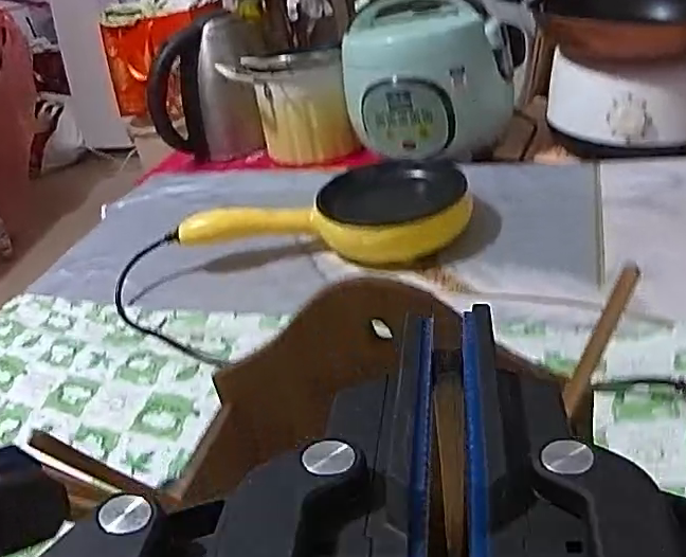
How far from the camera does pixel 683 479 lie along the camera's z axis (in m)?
0.328

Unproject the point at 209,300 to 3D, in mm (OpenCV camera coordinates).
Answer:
(-124, 22, 595)

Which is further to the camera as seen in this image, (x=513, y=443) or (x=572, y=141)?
(x=572, y=141)

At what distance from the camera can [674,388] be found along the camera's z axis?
381 millimetres

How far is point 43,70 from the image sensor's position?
2538 mm

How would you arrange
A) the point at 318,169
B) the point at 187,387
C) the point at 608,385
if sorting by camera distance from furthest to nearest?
the point at 318,169, the point at 187,387, the point at 608,385

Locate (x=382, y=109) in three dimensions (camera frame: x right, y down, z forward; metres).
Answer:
(0.046, -0.200, 0.757)

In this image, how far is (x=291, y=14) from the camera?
183.4cm

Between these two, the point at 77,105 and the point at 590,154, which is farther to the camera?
the point at 77,105

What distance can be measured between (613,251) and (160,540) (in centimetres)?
55.1

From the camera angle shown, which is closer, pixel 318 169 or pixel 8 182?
pixel 318 169

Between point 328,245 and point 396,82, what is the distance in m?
0.227

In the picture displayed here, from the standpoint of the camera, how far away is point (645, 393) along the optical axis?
15.39 inches

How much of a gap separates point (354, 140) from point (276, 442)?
694mm

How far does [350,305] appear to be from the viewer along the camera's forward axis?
22.0 cm

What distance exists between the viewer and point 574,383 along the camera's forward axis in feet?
0.670

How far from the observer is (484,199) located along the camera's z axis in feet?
2.231

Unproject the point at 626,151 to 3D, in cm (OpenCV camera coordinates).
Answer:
(32.5, -14.1, 69.0)

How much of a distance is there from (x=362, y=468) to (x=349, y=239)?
513mm

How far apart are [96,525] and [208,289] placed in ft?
1.793

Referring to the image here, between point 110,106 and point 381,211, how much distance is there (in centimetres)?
219.4

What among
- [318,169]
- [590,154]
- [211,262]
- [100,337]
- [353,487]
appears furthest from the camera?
[318,169]

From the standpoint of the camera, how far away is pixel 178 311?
580 mm
